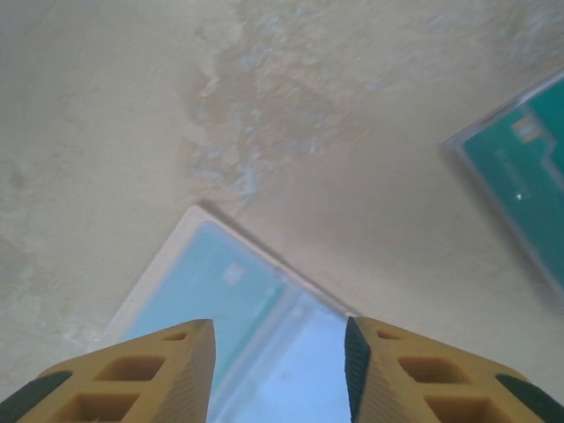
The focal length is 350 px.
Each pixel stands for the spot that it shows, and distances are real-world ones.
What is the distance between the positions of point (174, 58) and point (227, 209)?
9.7 cm

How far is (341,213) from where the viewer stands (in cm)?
19.1

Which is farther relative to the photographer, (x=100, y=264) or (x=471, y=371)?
(x=100, y=264)

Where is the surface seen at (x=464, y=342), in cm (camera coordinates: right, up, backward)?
(9.7, -7.0, -18.1)

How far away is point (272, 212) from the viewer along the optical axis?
0.638ft

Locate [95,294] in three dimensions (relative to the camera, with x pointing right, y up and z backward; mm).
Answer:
(-106, -49, -199)

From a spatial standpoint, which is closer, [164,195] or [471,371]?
[471,371]

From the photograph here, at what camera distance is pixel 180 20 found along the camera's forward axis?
20.8 cm

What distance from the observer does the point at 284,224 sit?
0.19 m

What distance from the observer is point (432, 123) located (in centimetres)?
19.1

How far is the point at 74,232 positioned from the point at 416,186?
19.8 cm

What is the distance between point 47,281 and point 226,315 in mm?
109

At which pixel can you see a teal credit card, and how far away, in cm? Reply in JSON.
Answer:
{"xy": [520, 159], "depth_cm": 16.2}

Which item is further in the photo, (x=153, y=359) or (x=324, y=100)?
(x=324, y=100)

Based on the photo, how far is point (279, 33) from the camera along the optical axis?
203mm

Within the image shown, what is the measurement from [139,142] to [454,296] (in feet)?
0.64

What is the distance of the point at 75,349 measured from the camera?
19.7 centimetres

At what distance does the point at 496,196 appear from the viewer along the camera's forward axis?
0.18m

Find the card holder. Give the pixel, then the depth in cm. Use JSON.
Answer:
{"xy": [238, 282], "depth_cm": 19.0}
